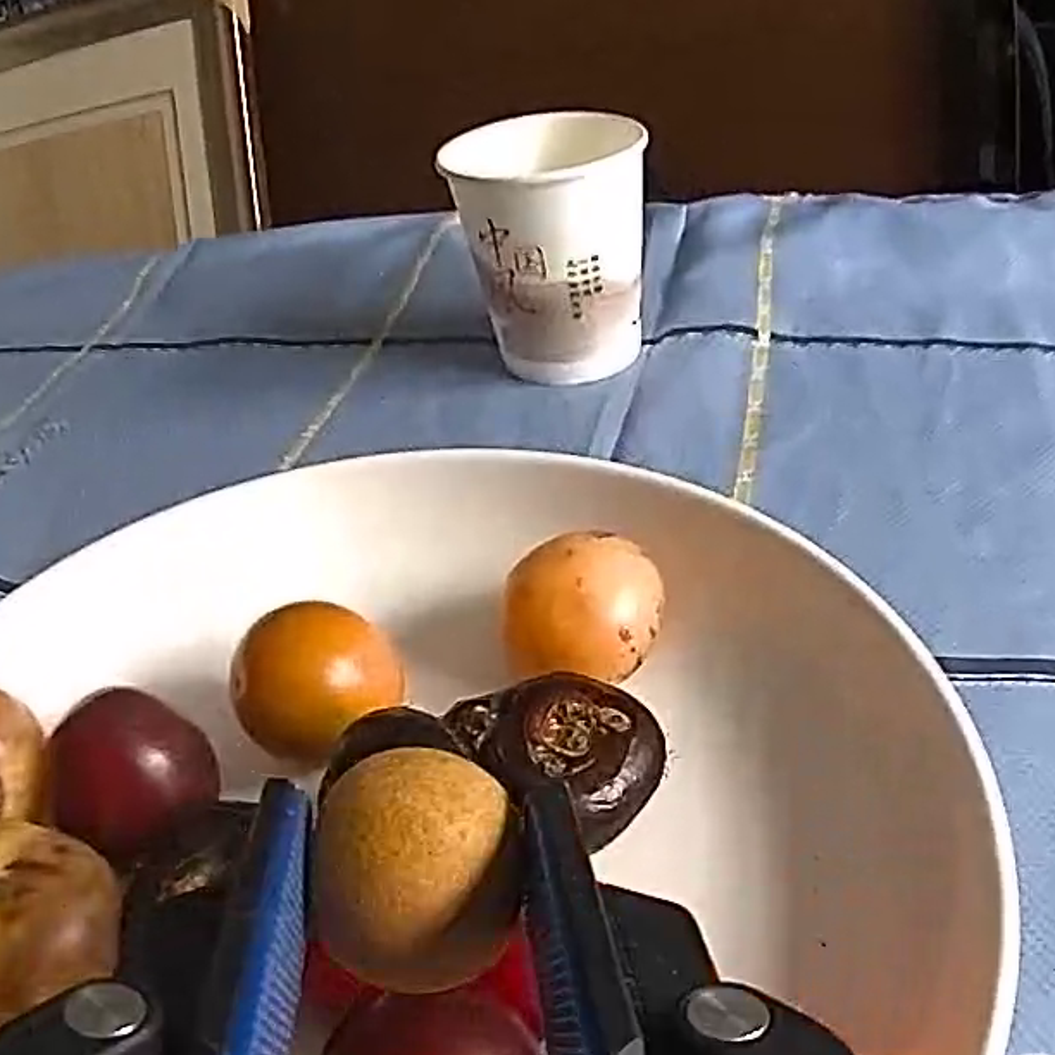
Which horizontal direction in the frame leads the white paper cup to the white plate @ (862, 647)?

Right.

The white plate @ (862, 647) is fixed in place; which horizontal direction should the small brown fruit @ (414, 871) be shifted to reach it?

Right.

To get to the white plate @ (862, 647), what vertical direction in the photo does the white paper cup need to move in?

Down.

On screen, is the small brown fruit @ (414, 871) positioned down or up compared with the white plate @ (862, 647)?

Down.

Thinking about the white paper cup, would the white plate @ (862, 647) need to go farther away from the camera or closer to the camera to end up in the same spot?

Farther.

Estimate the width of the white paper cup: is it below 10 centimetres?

Yep.

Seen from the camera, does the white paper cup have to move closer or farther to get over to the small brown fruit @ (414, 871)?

Closer.

